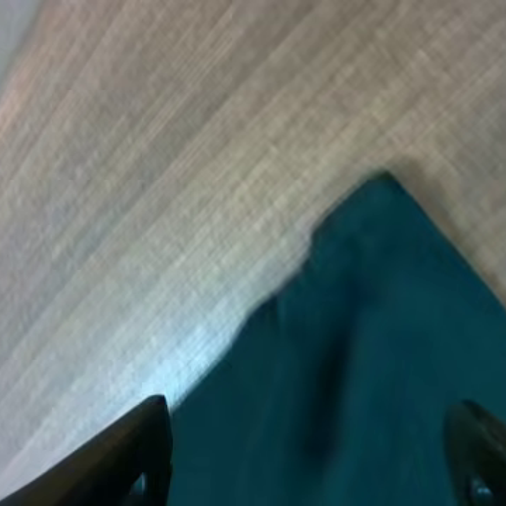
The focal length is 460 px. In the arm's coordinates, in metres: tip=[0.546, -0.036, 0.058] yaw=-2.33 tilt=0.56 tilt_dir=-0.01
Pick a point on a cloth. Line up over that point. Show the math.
Cloth: at (385, 338)
Spot straight below the gripper: (394, 348)
Gap right in the picture ≈ -0.003 m
Gap up in the picture ≈ 0.004 m
Picture right, in the arm's axes = (cos(yaw), sin(yaw)) = (cos(-2.33), sin(-2.33)) = (-0.688, -0.725)
Picture up, in the arm's axes = (-sin(yaw), cos(yaw)) = (0.725, -0.688)
Move = gap right * picture right + gap up * picture up = -0.003 * (-0.688, -0.725) + 0.004 * (0.725, -0.688) = (0.005, -0.001) m
Target = tip + move = (0.546, -0.036) + (0.005, -0.001) = (0.551, -0.037) m
Distance to move = sqrt(0.005^2 + (-0.001)^2) = 0.005 m
Already lined up (within 0.02 m)? 0.005 < 0.02, so yes
